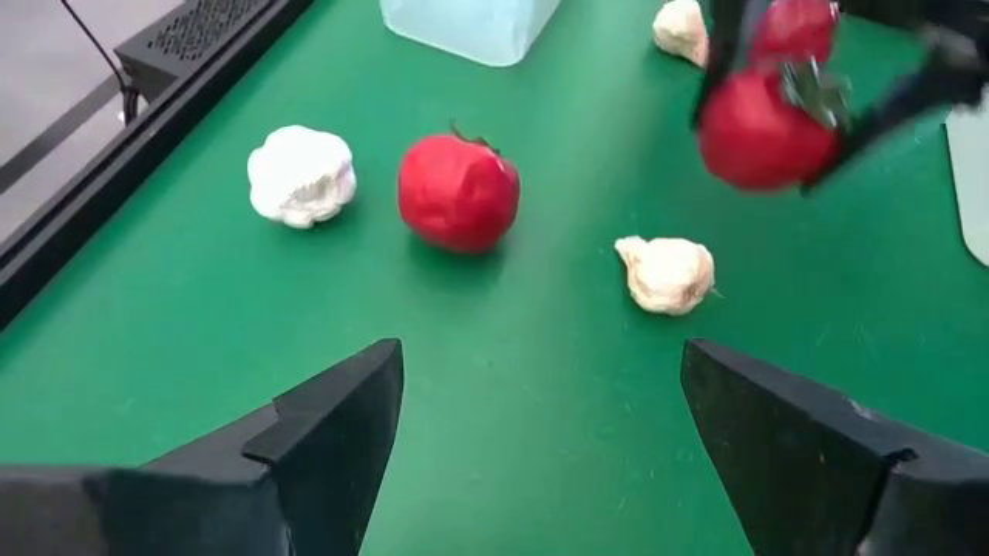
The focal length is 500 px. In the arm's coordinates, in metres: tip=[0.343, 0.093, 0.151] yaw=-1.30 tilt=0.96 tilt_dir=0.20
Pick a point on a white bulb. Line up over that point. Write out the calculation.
White bulb: at (302, 173)
Spot straight below the gripper: (488, 511)
Gap right in the picture ≈ -0.109 m
Gap up in the picture ≈ 0.160 m
Picture right, in the arm's axes = (cos(yaw), sin(yaw)) = (cos(-1.30), sin(-1.30)) = (0.267, -0.964)
Picture up, in the arm's axes = (-sin(yaw), cos(yaw)) = (0.964, 0.267)
Move = gap right * picture right + gap up * picture up = -0.109 * (0.267, -0.964) + 0.160 * (0.964, 0.267) = (0.125, 0.148) m
Target = tip + move = (0.343, 0.093) + (0.125, 0.148) = (0.468, 0.241) m
Distance to move = sqrt(0.125^2 + 0.148^2) = 0.194 m
Lined up already (within 0.02 m)? 0.194 >= 0.02, so no
